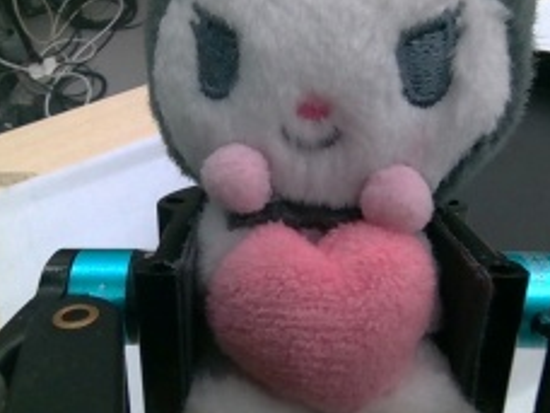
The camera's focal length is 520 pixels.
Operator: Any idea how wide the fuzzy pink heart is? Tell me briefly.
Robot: Edge to edge, the fuzzy pink heart spans 29 mm.
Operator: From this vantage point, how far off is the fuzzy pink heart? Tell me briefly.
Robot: The fuzzy pink heart has a depth from the camera of 66 mm.
